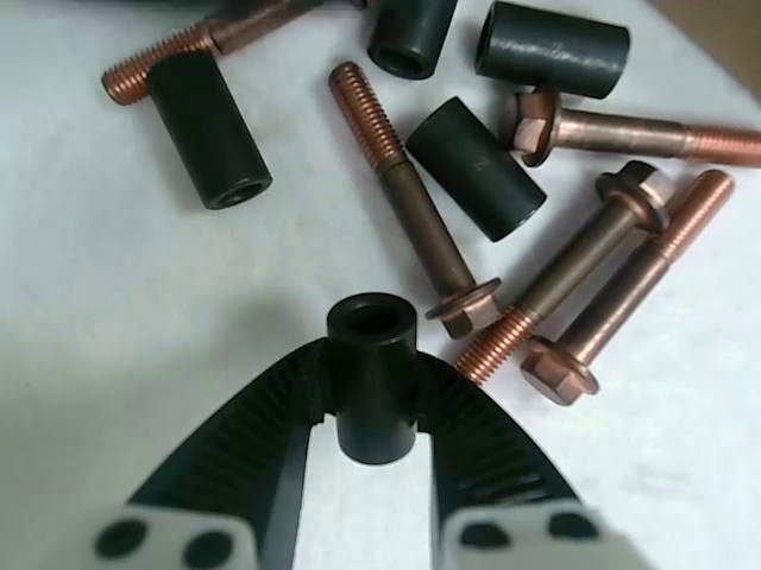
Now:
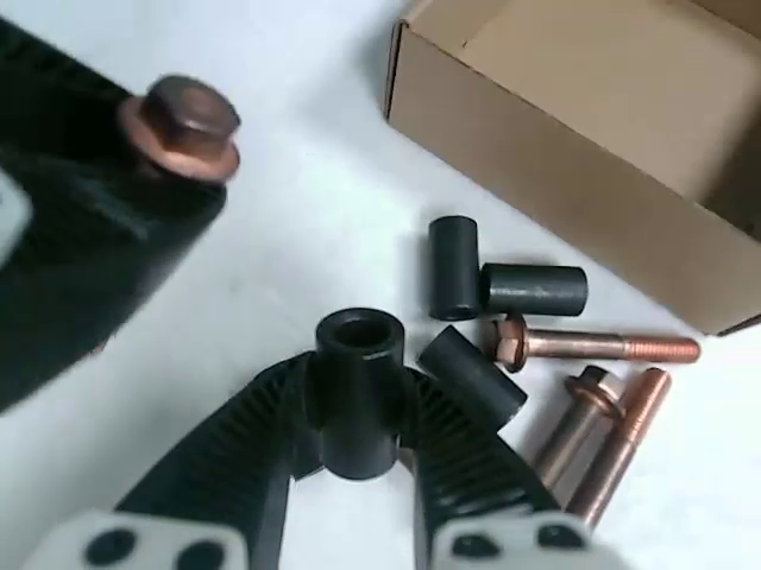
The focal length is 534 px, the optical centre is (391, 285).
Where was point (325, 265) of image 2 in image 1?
hidden
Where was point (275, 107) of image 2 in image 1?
out of view
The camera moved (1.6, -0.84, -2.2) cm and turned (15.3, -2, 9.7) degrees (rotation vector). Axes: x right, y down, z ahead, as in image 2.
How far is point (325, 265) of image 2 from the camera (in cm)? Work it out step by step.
In image 1: hidden, so can't triangulate
Estimated depth ≈ 20.8 cm
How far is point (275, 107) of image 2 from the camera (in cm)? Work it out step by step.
In image 1: out of view, so can't triangulate
Estimated depth ≈ 23.1 cm
